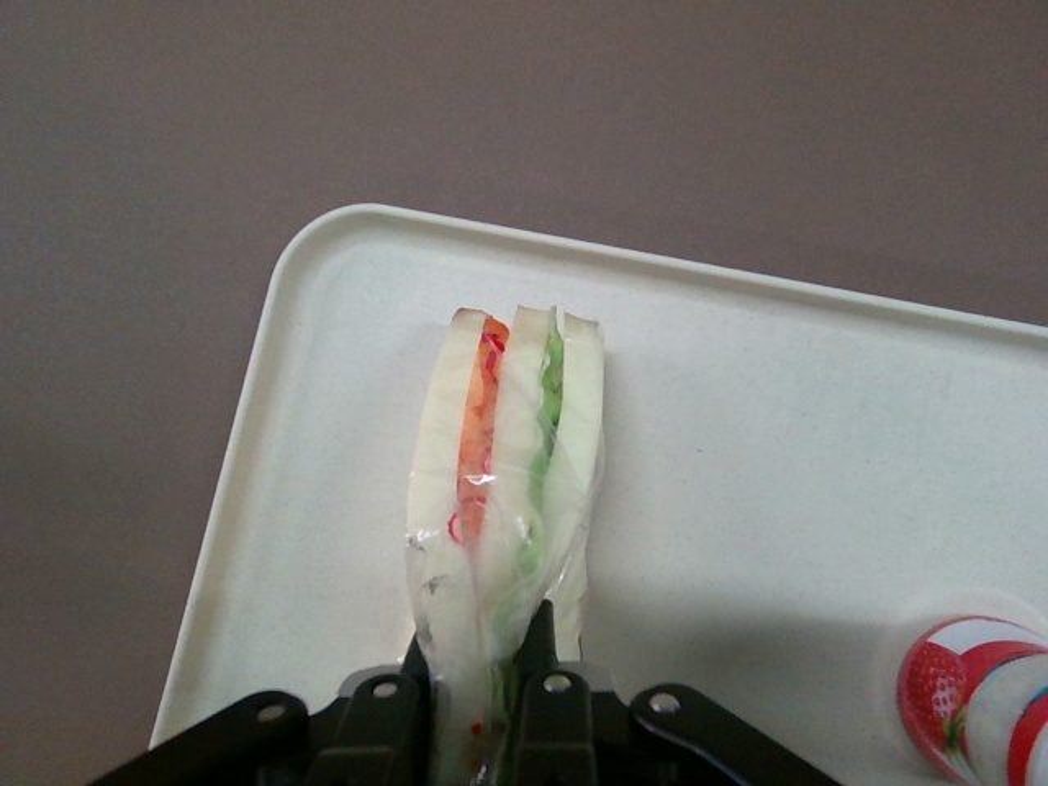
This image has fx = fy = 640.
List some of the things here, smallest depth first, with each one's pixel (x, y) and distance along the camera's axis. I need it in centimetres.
1. red and white container: [973, 693]; 17.4 cm
2. white tray: [801, 480]; 21.2 cm

